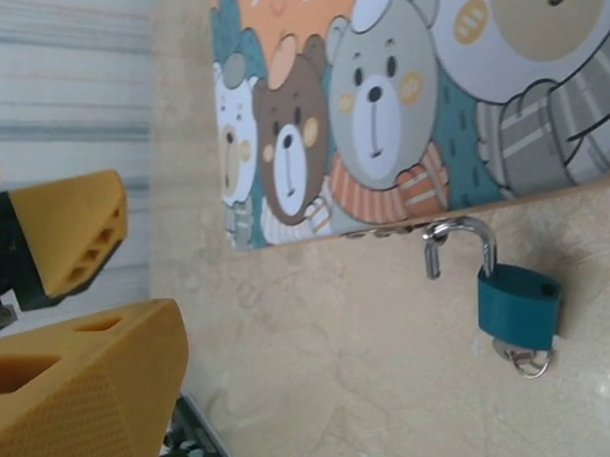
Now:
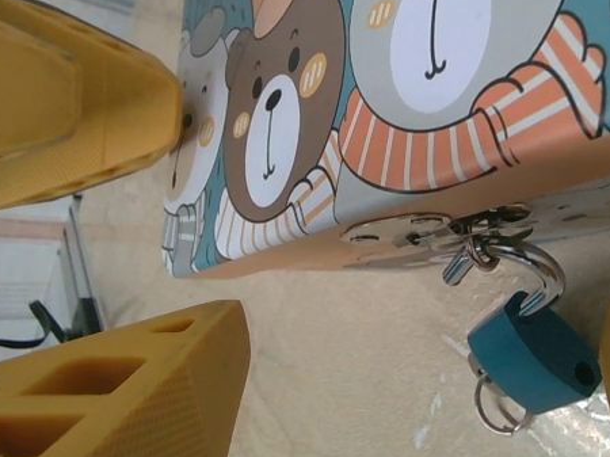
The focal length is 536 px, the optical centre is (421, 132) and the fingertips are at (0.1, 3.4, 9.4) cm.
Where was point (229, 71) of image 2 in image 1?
[255, 108]
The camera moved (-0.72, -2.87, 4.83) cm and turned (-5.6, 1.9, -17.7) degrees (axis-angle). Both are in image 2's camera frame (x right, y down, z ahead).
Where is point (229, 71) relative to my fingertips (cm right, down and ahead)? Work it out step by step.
In image 1: (255, 108)
Lens distortion: small
Without the rotation = (255, 108) rotated by (5.6, -1.9, 17.7) degrees = (257, 2)
Disparity in y = 2 - 71 = -69 px
Pixels from centre = 2 - 132 = -130 px
Depth = (focal length × move down - pixels from centre × move ahead) / disparity = (536 × (-2.87) - (-130) × 4.83) / (-69) = (-1538.32 - (-627.9)) / (-69) = -910.42 / (-69) = 13.2 cm
Right of the camera = (x - centre x) × depth / focal length = (229 - 421) × 13.2 / 536 = -4.7 cm
Down from the camera = (y - centre y) × depth / focal length = (71 - 132) × 13.2 / 536 = -1.5 cm
Offset = (right, down, depth) - fingertips = (-4.7, -1.5, 13.2) - (0.1, 3.4, 9.4) = (-4.8, -4.9, 3.8) cm
If I closed now, would that point be between the fingertips? no
